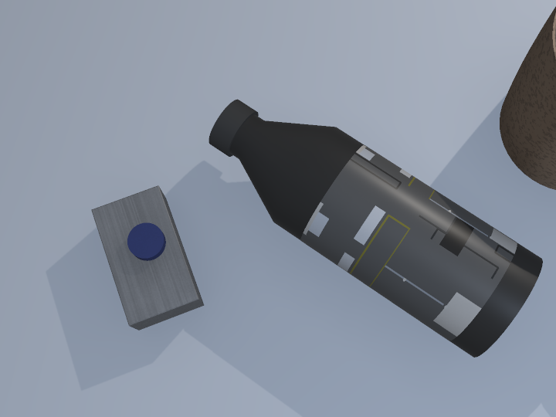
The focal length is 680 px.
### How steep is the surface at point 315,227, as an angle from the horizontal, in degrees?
55

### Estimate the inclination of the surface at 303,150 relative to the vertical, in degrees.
63

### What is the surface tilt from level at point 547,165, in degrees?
85

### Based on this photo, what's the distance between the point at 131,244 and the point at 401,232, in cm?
14.3

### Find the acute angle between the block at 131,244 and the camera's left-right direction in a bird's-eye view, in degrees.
69

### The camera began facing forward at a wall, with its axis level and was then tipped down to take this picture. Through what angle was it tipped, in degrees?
75

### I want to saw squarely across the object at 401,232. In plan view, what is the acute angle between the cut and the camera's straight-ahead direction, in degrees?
35

